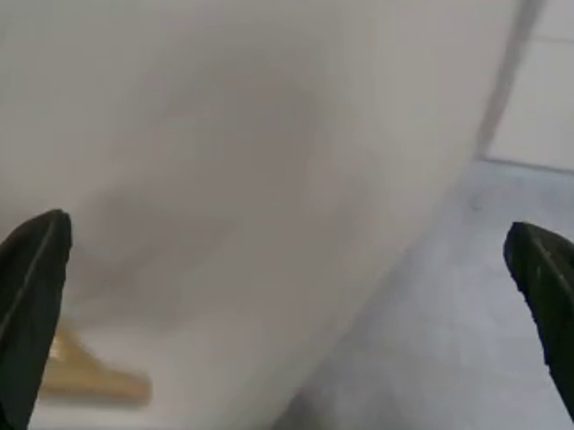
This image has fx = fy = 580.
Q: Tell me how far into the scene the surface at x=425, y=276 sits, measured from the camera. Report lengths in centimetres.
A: 75.9cm
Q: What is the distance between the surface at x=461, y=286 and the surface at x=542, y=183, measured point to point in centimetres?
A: 16.9cm
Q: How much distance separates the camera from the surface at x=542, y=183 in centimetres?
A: 76.6cm
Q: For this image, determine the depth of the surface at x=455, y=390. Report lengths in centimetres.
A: 70.6cm
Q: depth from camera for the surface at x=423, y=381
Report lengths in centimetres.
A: 71.4cm
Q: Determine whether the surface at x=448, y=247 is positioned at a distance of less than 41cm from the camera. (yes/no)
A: no
